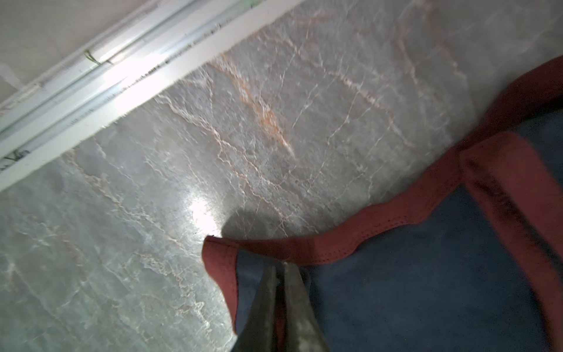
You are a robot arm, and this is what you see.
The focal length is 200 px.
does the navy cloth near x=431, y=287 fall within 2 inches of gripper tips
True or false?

False

